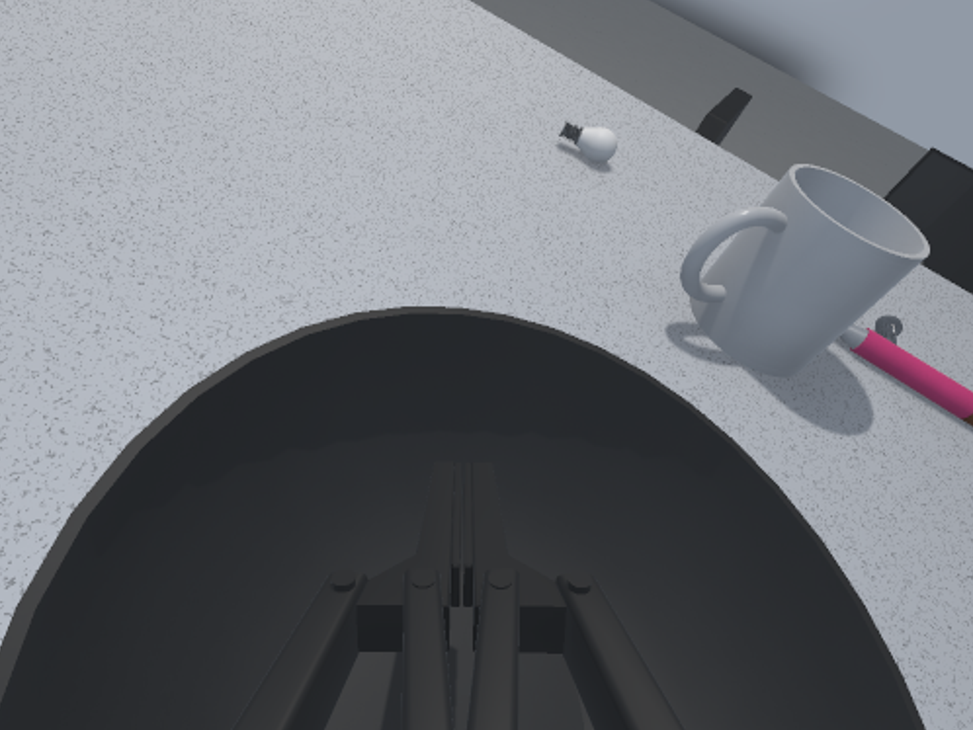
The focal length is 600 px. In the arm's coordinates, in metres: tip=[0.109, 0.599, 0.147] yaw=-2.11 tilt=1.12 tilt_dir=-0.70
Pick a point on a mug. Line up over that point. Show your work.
Mug: at (798, 268)
Going straight down, the gripper lands at: (414, 557)
Offset right in the image: about 0.170 m
Offset up in the image: about 0.141 m
Image right, in the arm's axes = (cos(yaw), sin(yaw)) = (cos(-2.11), sin(-2.11)) = (-0.513, -0.858)
Image up, in the arm's axes = (-sin(yaw), cos(yaw)) = (0.858, -0.513)
Move = offset right * image right + offset up * image up = 0.170 * (-0.513, -0.858) + 0.141 * (0.858, -0.513) = (0.034, -0.218) m
Goal = tip + move = (0.109, 0.599) + (0.034, -0.218) = (0.143, 0.381) m
Length of the move = sqrt(0.034^2 + (-0.218)^2) = 0.221 m
Lined up before the move (within 0.02 m)? 0.221 >= 0.02, so no
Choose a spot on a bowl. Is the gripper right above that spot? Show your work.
Bowl: at (348, 488)
Going straight down, the gripper lands at: (414, 557)
Offset right in the image: about -0.026 m
Offset up in the image: about 0.014 m
Image right, in the arm's axes = (cos(yaw), sin(yaw)) = (cos(-2.11), sin(-2.11)) = (-0.513, -0.858)
Image up, in the arm's axes = (-sin(yaw), cos(yaw)) = (0.858, -0.513)
Move = offset right * image right + offset up * image up = -0.026 * (-0.513, -0.858) + 0.014 * (0.858, -0.513) = (0.025, 0.015) m
Goal = tip + move = (0.109, 0.599) + (0.025, 0.015) = (0.134, 0.614) m
Length of the move = sqrt(0.025^2 + 0.015^2) = 0.029 m
Lined up (within 0.02 m)? 0.029 >= 0.02, so no
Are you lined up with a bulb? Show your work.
Bulb: at (592, 141)
Going straight down, the gripper lands at: (414, 557)
Offset right in the image: about 0.108 m
Offset up in the image: about 0.312 m
Image right, in the arm's axes = (cos(yaw), sin(yaw)) = (cos(-2.11), sin(-2.11)) = (-0.513, -0.858)
Image up, in the arm's axes = (-sin(yaw), cos(yaw)) = (0.858, -0.513)
Move = offset right * image right + offset up * image up = 0.108 * (-0.513, -0.858) + 0.312 * (0.858, -0.513) = (0.212, -0.253) m
Goal = tip + move = (0.109, 0.599) + (0.212, -0.253) = (0.321, 0.346) m
Length of the move = sqrt(0.212^2 + (-0.253)^2) = 0.330 m
Lined up (within 0.02 m)? 0.330 >= 0.02, so no
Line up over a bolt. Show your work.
Bolt: at (889, 328)
Going straight down, the gripper lands at: (414, 557)
Offset right in the image: about 0.309 m
Offset up in the image: about 0.191 m
Image right, in the arm's axes = (cos(yaw), sin(yaw)) = (cos(-2.11), sin(-2.11)) = (-0.513, -0.858)
Image up, in the arm's axes = (-sin(yaw), cos(yaw)) = (0.858, -0.513)
Move = offset right * image right + offset up * image up = 0.309 * (-0.513, -0.858) + 0.191 * (0.858, -0.513) = (0.005, -0.363) m
Goal = tip + move = (0.109, 0.599) + (0.005, -0.363) = (0.114, 0.236) m
Length of the move = sqrt(0.005^2 + (-0.363)^2) = 0.363 m
Lined up before the move (within 0.02 m)? 0.363 >= 0.02, so no
